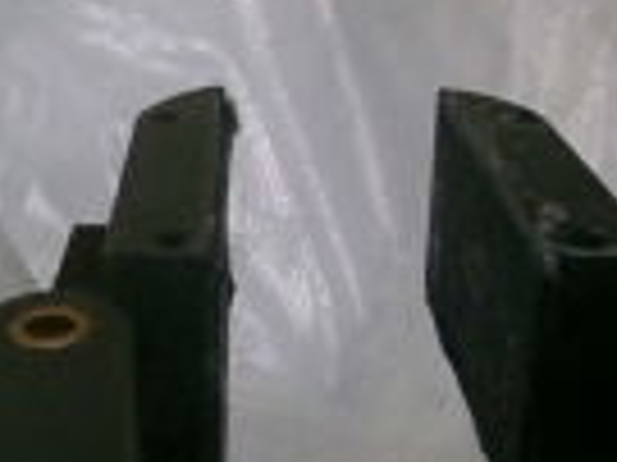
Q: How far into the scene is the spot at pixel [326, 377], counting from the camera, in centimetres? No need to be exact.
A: 14
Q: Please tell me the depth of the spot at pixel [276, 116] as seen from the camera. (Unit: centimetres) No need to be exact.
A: 15
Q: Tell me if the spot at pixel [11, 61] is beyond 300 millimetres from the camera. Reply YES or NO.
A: NO
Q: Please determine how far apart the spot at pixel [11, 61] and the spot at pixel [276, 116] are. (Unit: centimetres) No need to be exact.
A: 4
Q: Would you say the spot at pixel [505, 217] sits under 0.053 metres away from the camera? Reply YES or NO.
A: NO
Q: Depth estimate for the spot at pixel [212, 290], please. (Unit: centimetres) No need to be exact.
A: 8
